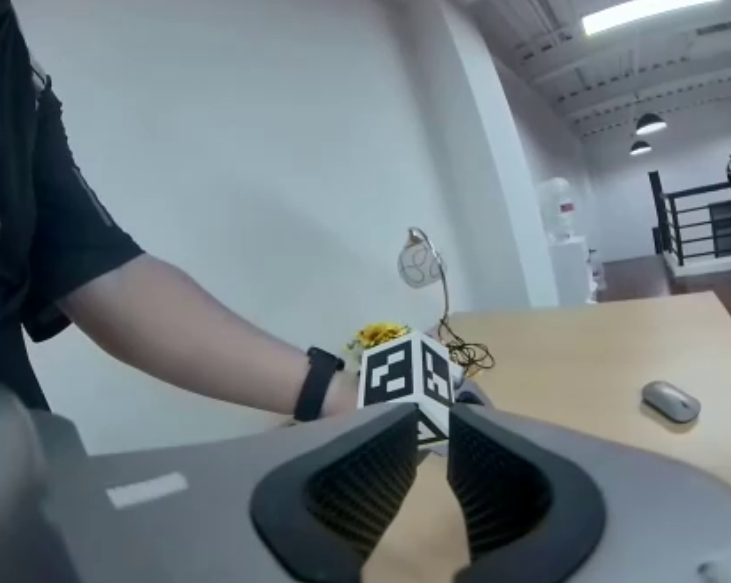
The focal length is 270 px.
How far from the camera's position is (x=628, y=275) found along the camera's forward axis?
8.032ft

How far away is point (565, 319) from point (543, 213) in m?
1.253

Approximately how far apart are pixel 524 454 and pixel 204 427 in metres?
0.764

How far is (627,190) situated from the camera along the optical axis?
3137mm

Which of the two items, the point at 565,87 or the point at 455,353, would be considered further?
the point at 565,87

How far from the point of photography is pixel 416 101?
3.858 ft

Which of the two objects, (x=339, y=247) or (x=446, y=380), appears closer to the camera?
(x=446, y=380)

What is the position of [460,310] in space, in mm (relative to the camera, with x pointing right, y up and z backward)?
(450, -98, -1226)

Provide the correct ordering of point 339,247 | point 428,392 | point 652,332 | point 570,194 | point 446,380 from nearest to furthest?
point 428,392 < point 446,380 < point 652,332 < point 339,247 < point 570,194

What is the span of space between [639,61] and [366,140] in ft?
14.388

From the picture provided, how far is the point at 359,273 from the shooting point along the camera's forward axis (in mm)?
926

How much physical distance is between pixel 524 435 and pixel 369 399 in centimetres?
16.3

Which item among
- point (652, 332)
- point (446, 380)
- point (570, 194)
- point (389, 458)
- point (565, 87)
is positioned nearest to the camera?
point (389, 458)

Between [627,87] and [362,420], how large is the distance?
5.348 m

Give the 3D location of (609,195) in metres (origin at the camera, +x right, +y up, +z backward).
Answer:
(4.369, 1.787, -3.421)

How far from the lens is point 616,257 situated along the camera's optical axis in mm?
3521

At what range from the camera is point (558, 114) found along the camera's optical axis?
10.541 ft

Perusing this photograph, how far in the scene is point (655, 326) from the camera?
16.04 inches

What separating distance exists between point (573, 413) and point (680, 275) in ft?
10.246

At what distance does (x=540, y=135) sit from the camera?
2536 millimetres

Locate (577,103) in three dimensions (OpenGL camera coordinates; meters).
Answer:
(3.268, 3.135, -2.877)

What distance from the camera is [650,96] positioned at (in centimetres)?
220.3

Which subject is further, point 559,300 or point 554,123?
point 554,123
